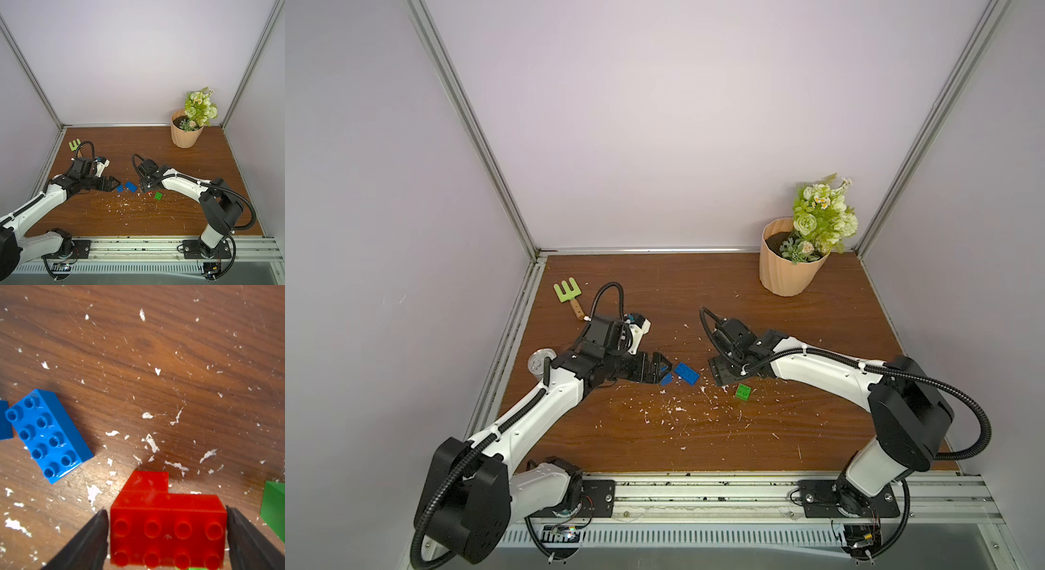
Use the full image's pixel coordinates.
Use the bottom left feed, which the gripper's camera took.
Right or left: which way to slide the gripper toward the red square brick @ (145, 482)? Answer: left
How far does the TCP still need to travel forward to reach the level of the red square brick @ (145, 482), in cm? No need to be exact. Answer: 3 centimetres
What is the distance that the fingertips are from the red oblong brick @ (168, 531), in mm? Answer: 12 millimetres
